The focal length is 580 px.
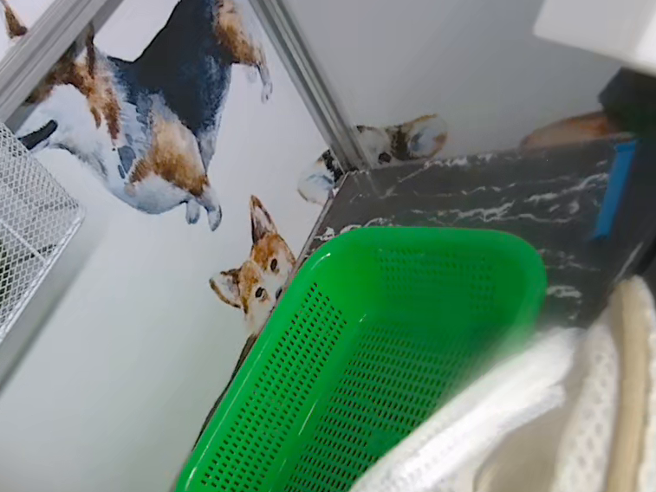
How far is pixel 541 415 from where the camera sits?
0.17 metres

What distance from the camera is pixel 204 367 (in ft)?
2.38

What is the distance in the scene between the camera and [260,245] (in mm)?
819

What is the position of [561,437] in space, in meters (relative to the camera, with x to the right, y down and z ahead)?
(0.064, 0.051, 0.165)

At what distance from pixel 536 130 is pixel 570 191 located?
0.14 m

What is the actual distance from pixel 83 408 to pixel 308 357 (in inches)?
9.98

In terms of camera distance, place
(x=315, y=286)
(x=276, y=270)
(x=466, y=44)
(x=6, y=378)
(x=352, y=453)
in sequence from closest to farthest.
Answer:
(x=6, y=378)
(x=352, y=453)
(x=315, y=286)
(x=466, y=44)
(x=276, y=270)

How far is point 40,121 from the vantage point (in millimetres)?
568

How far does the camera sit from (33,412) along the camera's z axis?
53.9cm

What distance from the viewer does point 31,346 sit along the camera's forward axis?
0.55 meters

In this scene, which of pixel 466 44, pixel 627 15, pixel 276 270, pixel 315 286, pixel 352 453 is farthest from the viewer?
pixel 276 270

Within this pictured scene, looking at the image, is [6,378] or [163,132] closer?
[6,378]

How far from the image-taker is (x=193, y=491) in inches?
21.07

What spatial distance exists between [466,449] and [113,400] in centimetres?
54.1

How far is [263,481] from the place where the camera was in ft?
1.94

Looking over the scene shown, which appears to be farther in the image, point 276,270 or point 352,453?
point 276,270

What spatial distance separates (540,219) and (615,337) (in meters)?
0.55

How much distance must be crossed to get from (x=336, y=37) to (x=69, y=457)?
604mm

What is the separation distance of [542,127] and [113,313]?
58.7cm

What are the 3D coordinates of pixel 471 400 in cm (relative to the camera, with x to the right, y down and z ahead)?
(4.1, 4.4, 17.3)

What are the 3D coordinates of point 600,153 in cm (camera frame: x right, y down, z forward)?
(30.2, -9.0, 72.5)

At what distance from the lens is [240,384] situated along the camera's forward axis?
0.59 metres

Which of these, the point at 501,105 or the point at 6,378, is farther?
the point at 501,105
